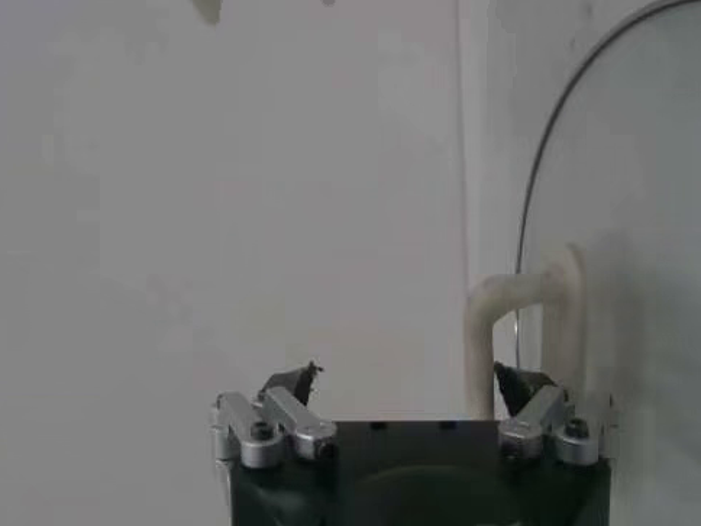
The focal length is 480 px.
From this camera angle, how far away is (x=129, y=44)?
1.631ft

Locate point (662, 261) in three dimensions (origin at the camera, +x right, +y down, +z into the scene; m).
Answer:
(0.109, -0.001, 0.159)

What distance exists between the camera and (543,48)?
0.262m

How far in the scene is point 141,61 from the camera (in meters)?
0.499

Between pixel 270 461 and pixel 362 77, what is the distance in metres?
0.449

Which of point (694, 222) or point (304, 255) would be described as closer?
point (694, 222)

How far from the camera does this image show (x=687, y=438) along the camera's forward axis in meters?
0.151

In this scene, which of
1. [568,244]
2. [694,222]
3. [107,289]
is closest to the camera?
[694,222]

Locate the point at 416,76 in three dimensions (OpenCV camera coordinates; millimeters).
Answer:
(72, -202, 512)

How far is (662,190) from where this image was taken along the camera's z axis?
157 millimetres

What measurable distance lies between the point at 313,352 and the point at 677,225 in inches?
17.30

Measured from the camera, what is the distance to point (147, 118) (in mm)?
504

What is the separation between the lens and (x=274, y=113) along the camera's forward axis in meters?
0.511

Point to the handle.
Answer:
(484, 344)

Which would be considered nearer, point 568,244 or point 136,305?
point 568,244

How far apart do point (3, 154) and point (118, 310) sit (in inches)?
7.62

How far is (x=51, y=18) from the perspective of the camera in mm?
494

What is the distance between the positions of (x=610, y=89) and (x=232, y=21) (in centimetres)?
42.4
